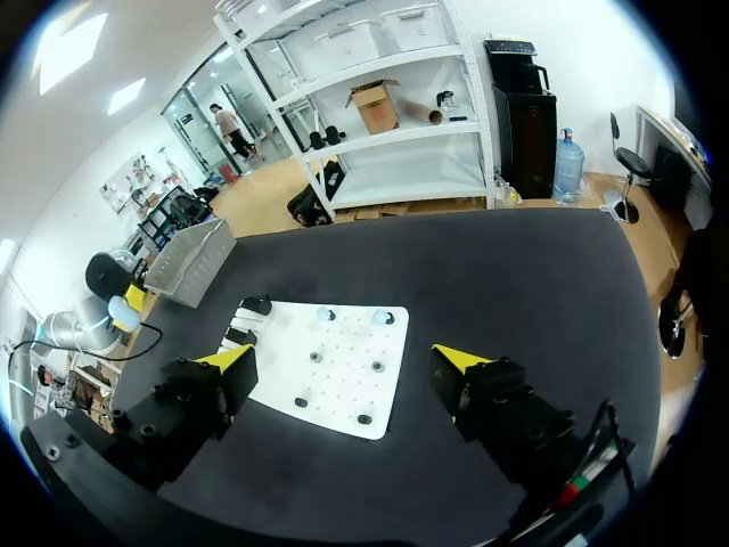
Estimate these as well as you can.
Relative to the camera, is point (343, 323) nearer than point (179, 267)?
Yes
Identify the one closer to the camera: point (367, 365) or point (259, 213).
Point (367, 365)
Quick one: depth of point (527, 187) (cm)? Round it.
116 cm
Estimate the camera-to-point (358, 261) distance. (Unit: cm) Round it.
38 cm
